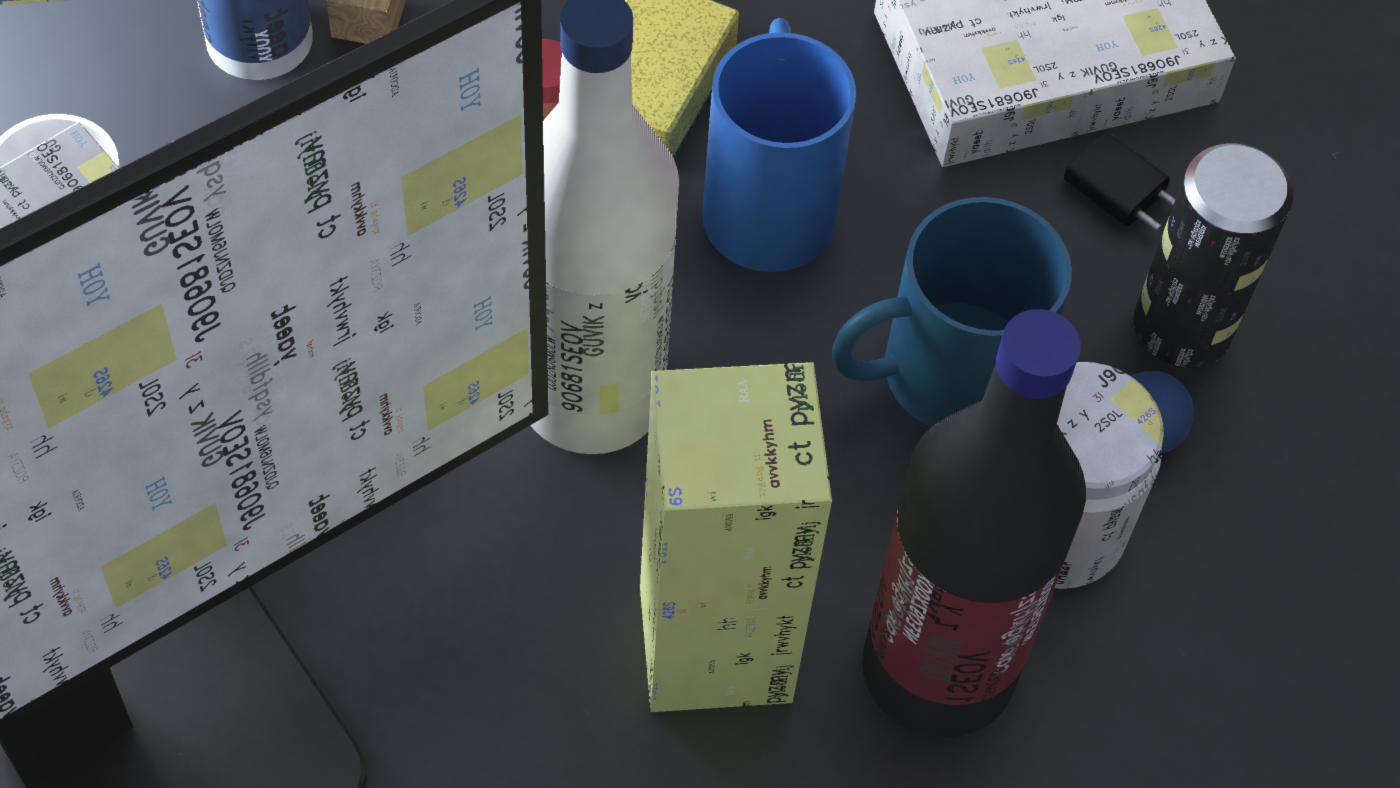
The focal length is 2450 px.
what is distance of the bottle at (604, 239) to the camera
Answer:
Around 108.2 cm
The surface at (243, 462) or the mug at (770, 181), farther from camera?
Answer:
The mug at (770, 181)
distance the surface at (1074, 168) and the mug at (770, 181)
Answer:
Around 19.4 cm
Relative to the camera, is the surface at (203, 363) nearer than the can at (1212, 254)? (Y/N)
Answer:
Y
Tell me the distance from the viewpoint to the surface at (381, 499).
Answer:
Around 110.4 cm
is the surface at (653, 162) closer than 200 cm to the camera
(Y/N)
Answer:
Y
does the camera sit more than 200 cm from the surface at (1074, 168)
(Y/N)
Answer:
N
